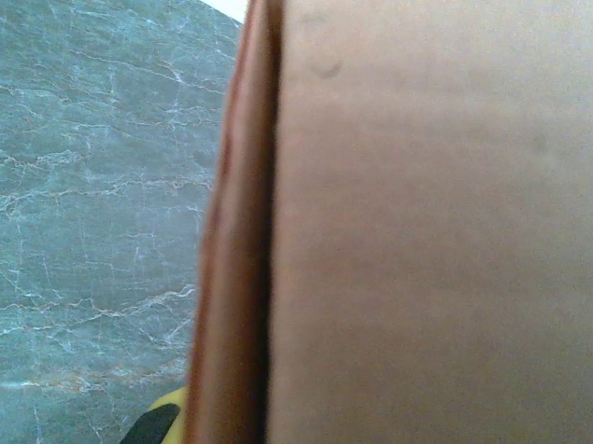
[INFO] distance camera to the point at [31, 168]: 191 mm.
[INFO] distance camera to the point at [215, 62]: 293 mm.
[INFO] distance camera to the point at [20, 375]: 152 mm.
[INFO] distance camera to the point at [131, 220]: 204 mm.
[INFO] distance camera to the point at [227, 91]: 286 mm.
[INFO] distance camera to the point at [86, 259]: 184 mm.
